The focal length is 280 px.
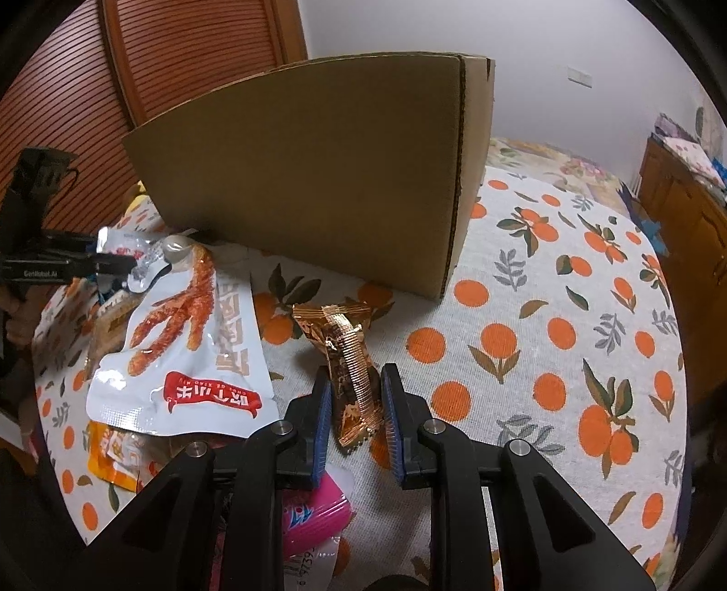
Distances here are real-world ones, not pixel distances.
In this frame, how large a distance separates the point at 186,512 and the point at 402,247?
135mm

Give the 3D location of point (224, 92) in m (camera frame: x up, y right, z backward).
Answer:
(0.099, -0.066, -0.098)

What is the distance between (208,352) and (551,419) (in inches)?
6.28

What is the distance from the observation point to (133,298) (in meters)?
0.158

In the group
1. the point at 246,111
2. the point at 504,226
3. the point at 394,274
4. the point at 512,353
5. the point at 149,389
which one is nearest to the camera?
the point at 149,389

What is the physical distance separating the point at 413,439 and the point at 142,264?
234 mm

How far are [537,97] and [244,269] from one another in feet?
6.703

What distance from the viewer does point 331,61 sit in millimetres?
75

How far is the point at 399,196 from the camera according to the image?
0.114 meters

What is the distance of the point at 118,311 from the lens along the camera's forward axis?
0.495 ft

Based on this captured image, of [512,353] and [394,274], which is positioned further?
[394,274]

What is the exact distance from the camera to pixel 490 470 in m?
0.062

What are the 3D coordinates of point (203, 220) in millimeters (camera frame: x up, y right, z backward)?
(65, -137, -207)

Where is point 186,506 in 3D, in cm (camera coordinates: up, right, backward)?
(-4.8, -4.0, -4.1)

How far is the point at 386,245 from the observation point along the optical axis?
14.1 cm

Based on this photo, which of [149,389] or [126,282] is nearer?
[149,389]

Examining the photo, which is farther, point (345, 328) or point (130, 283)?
point (130, 283)

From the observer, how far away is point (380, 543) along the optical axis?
0.262 feet

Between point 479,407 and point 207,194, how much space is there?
21.7cm

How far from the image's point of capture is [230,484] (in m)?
0.059

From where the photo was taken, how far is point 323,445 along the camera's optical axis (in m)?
0.083

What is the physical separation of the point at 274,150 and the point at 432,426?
0.135 m

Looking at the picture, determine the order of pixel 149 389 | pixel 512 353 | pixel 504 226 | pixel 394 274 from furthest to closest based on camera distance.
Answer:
1. pixel 504 226
2. pixel 394 274
3. pixel 512 353
4. pixel 149 389
